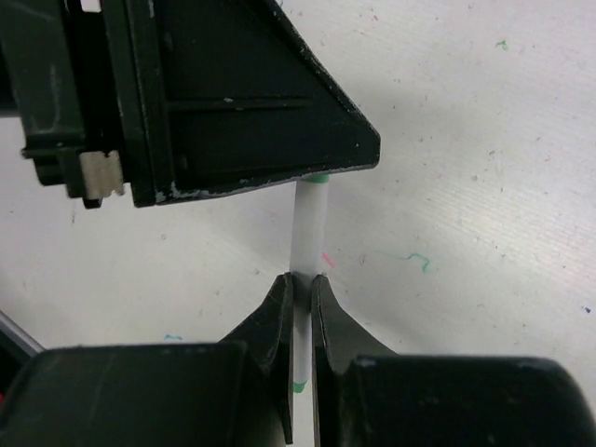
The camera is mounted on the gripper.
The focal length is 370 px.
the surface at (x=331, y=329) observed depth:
9.4 centimeters
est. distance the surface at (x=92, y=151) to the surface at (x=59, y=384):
5.4 centimeters
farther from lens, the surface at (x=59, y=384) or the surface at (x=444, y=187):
The surface at (x=444, y=187)
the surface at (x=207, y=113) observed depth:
9.8 centimeters
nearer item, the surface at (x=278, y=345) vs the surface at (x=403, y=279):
The surface at (x=278, y=345)
